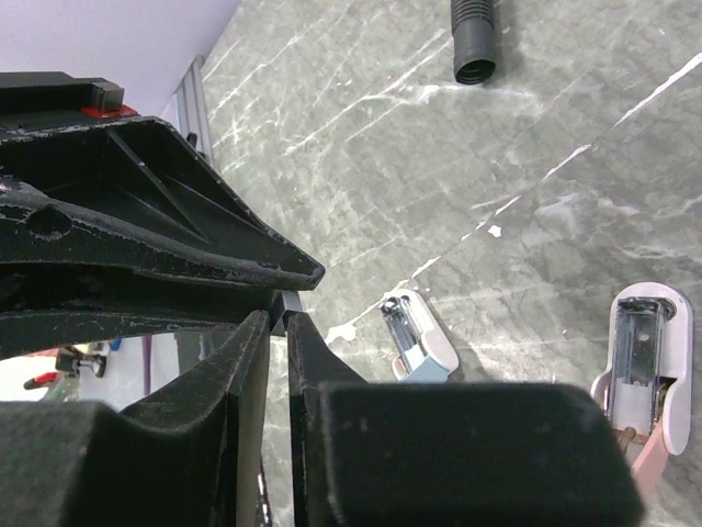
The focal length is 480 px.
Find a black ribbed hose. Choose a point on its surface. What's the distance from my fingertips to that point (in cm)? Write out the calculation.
Where the fingertips would meet: pixel (279, 321), depth ≈ 14.9 cm
Black ribbed hose: pixel (472, 44), depth ≈ 28.1 cm
Forward = object depth - fingertip depth = 28.1 - 14.9 = 13.2 cm
Right of the fingertips ≈ 10.9 cm
Down from the fingertips ≈ -14.7 cm
Straight-line distance = √(forward² + right² + down²) = √(13.2² + 10.9² + (-14.7)²) = 22.6 cm
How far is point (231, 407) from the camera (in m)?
0.076
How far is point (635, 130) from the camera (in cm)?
22.3
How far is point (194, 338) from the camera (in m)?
0.519
